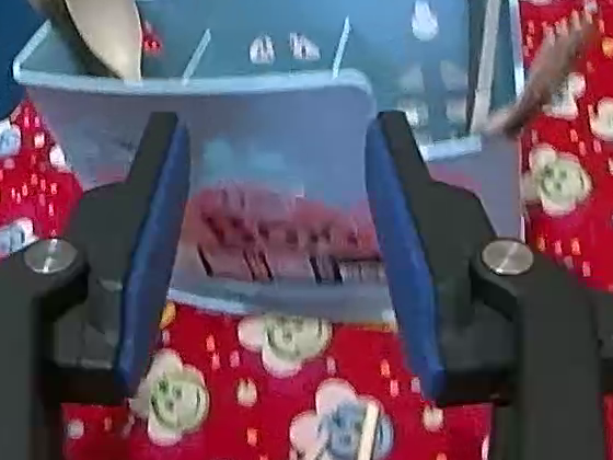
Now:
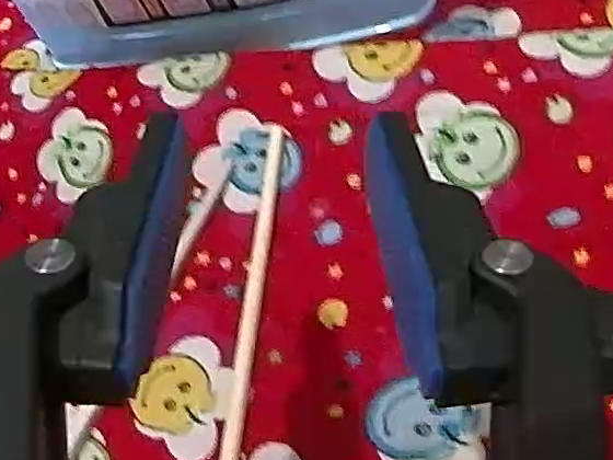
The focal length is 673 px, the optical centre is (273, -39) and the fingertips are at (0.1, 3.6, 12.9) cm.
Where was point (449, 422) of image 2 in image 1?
out of view
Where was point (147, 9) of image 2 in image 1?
[252, 270]
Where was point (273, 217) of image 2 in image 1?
out of view
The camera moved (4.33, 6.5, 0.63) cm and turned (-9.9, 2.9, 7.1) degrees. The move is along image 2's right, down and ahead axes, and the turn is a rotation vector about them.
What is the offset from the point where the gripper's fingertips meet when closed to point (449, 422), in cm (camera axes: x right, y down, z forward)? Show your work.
In image 1: out of view, so can't triangulate
Depth ≈ 13.8 cm
Right of the camera ≈ 4.5 cm
Down from the camera ≈ 11.8 cm
Offset = (right, down, depth) - fingertips = (4.5, 11.8, 13.8) - (0.1, 3.6, 12.9) = (4.4, 8.2, 0.9) cm
Between the fingers? no
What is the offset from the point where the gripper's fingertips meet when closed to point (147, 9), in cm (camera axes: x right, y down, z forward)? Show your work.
In image 1: (252, 270)
Lens distortion: too large to triangulate
Depth ≈ 27.6 cm
Right of the camera = (x - centre x) × depth / focal length = (147 - 273) × 27.6 / 673 = -5.2 cm
Down from the camera = (y - centre y) × depth / focal length = (9 - (-39)) × 27.6 / 673 = 2.0 cm
Offset = (right, down, depth) - fingertips = (-5.2, 2.0, 27.6) - (0.1, 3.6, 12.9) = (-5.3, -1.6, 14.7) cm
Between the fingers? no
